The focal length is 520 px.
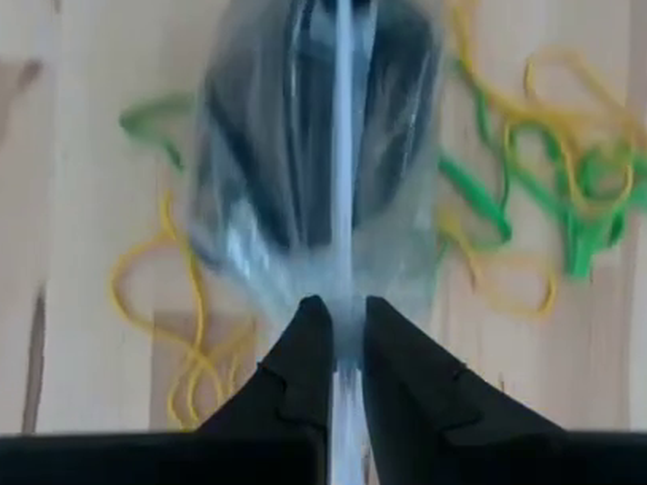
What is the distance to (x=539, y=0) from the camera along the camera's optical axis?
0.791 ft

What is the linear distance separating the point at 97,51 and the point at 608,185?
0.237 m

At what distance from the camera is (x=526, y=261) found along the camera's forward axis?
24.4 cm

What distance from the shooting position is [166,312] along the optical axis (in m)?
0.218

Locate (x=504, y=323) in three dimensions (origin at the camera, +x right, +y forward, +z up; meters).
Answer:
(0.084, 0.243, -0.037)

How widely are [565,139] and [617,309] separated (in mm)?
86

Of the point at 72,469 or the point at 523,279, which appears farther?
the point at 523,279

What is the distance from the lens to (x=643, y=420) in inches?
10.12

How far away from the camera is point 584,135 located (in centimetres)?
24.6

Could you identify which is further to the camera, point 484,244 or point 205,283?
point 484,244

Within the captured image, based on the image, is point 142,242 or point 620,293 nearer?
point 142,242

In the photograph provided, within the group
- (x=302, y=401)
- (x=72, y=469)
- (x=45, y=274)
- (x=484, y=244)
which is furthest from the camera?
(x=484, y=244)

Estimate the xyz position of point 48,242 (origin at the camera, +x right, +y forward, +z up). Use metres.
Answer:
(-0.113, 0.209, 0.000)

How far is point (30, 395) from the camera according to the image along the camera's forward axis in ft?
0.687

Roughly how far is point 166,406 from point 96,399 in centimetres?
2.9

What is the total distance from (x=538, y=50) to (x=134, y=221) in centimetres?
19.8

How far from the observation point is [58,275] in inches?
8.26

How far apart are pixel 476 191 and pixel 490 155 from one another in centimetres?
1.8

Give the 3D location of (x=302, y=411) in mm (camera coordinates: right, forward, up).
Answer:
(-3, 61, -20)

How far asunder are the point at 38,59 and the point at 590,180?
0.250m

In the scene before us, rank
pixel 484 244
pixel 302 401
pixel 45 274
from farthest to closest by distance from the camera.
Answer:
pixel 484 244 > pixel 45 274 > pixel 302 401

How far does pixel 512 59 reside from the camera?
0.787 ft

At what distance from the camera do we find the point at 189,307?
8.63 inches
